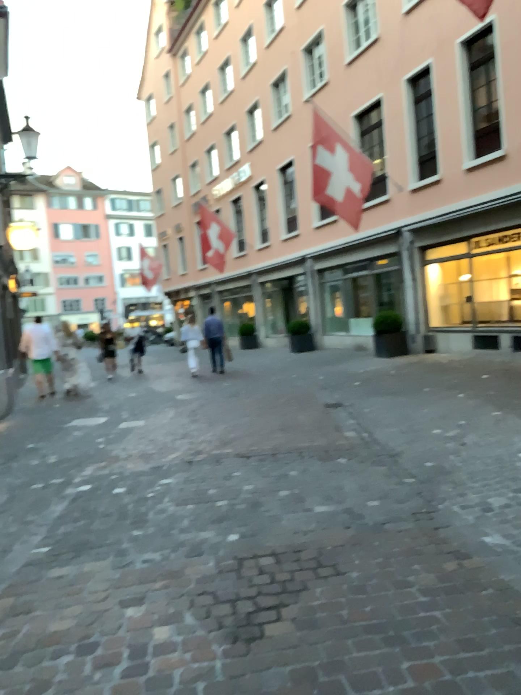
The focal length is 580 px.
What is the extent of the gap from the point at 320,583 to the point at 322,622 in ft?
1.12

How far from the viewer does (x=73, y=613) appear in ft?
8.66

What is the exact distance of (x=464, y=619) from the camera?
92.5 inches

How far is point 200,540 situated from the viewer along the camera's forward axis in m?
3.39

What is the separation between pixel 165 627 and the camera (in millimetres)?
2447

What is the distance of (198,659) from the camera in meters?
2.19

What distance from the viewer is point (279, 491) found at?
4.22 meters

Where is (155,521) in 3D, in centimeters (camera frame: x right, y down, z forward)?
(-68, 118, 377)

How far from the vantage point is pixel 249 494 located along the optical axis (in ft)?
13.8

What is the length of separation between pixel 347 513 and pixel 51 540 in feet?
6.09

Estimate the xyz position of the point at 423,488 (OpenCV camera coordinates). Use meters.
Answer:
(1.15, 1.04, 4.06)

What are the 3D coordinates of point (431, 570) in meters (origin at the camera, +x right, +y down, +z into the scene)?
(0.83, 1.11, 2.80)

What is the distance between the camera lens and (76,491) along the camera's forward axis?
4.59 metres

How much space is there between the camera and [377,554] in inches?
119
